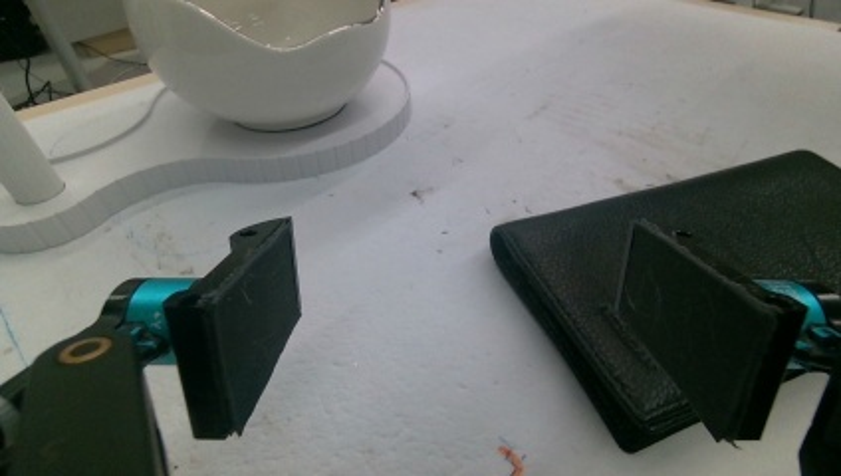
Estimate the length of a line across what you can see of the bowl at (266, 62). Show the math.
Real span ≈ 11.5 cm
Opposite edges: (149, 65), (377, 65)
Span in the image = 377 − 149 = 228 px
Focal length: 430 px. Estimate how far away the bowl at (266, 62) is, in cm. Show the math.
Depth = focal length × real span ÷ span in the image = 430 × 11.5 ÷ 228 = 21.7 cm
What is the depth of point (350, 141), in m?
0.244
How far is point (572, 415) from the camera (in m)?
0.139
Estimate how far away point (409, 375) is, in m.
0.150
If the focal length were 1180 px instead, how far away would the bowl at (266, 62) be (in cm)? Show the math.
Depth = focal length × real span ÷ span in the image = 1180 × 11.5 ÷ 228 = 59.5 cm
